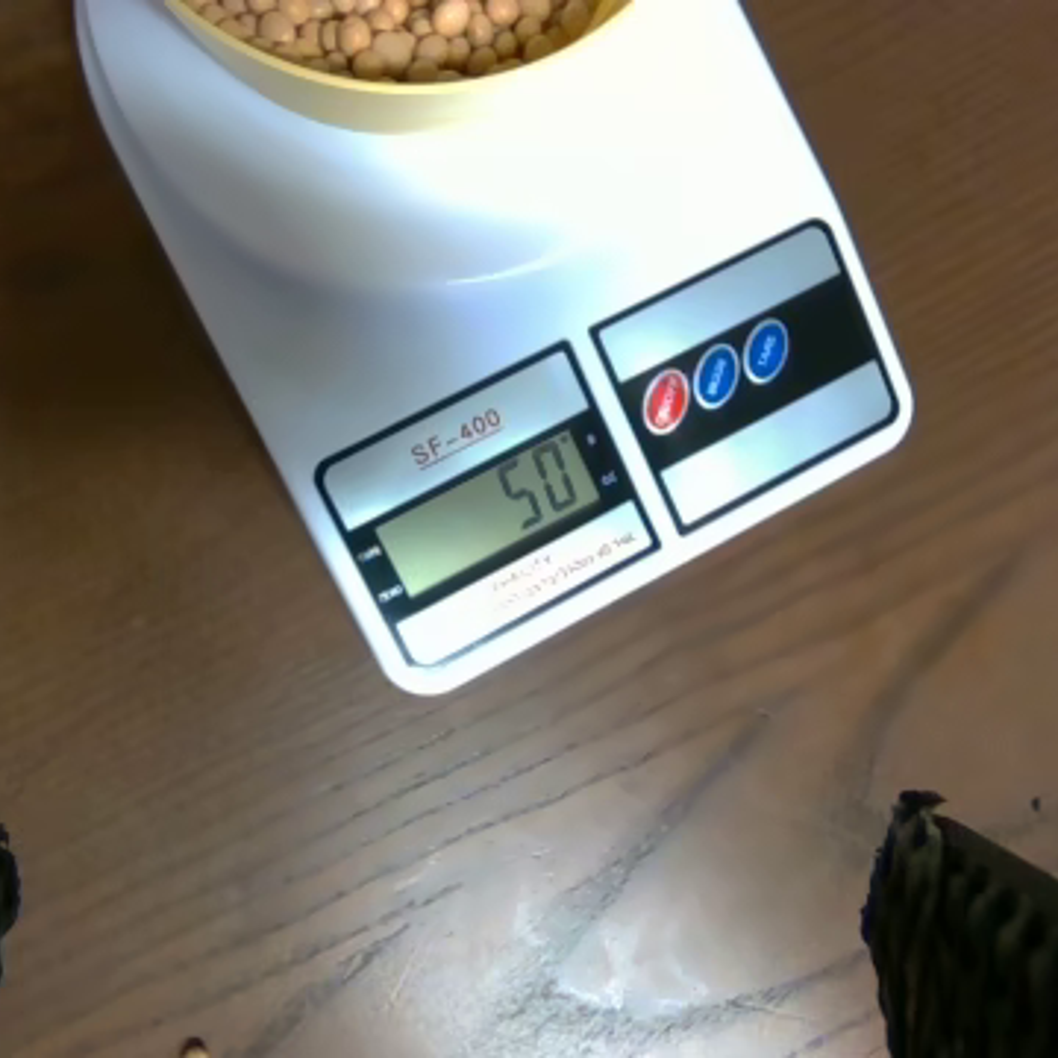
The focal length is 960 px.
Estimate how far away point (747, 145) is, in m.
0.232
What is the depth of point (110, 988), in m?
0.228
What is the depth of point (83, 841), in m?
0.228
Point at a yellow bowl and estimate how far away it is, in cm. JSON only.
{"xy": [360, 104], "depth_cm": 17.5}
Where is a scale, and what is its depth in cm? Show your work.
Position in the image: (536, 304)
Edges: (225, 363), (777, 87)
Apparent size = sqrt((777 - 225)^2 + (363 - 87)^2) = 617 px
Real size: about 15.0 cm
Depth = focal length * real size / apparent size = 960 * 15.0 / 617 = 23.3 cm
